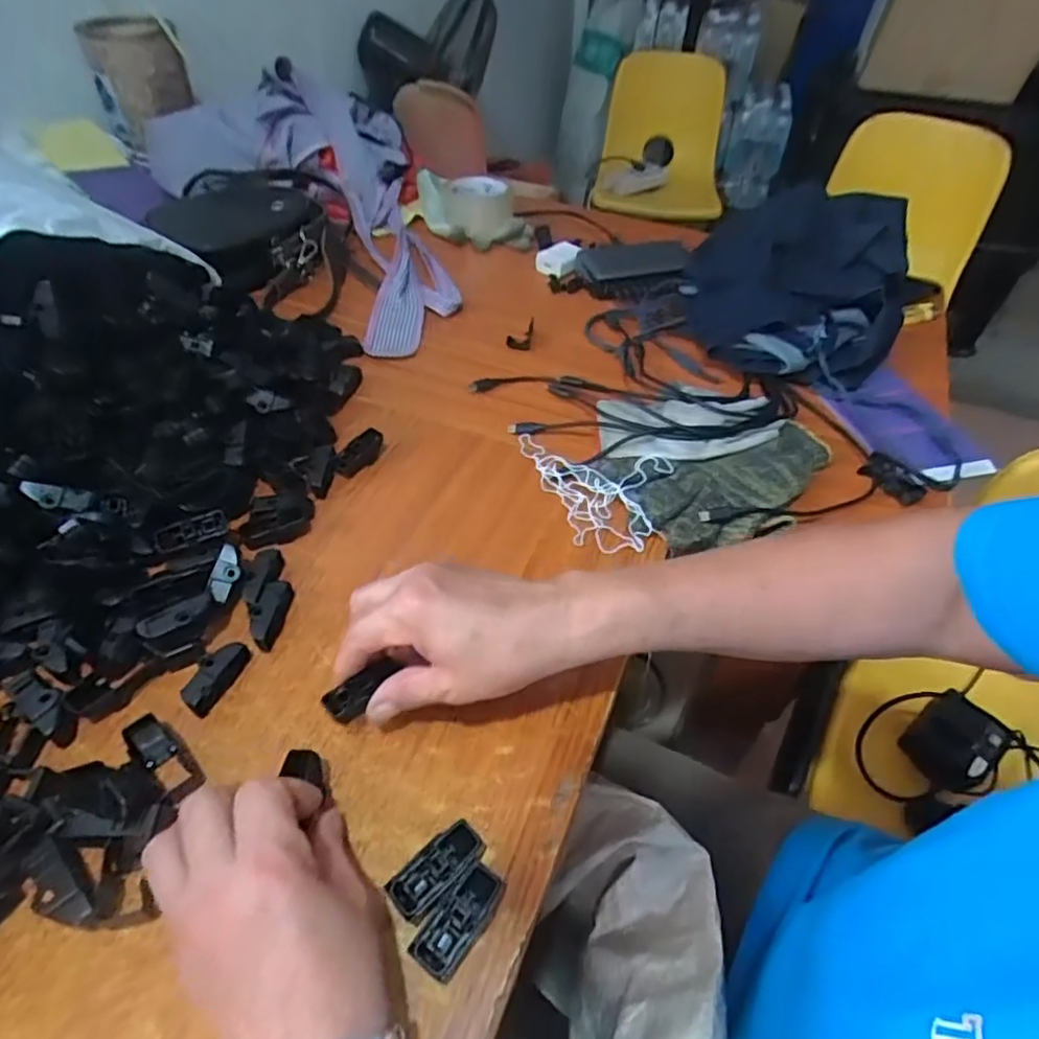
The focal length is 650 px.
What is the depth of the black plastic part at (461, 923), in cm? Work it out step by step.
Endpoints: (492, 871), (423, 970)
Real span ≈ 5.9 cm
Span in pixels = √((492 - 423)² + (970 - 871)²) = 121 px
Distance from the camera = focal length · real span / span in pixels = 650 · 5.9 / 121 = 31.7 cm
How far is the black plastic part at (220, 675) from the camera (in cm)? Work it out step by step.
Endpoints: (242, 643), (187, 707)
Real span ≈ 5.2 cm
Span in pixels = √((242 - 187)² + (707 - 643)²) = 84 px
Distance from the camera = focal length · real span / span in pixels = 650 · 5.2 / 84 = 40.2 cm
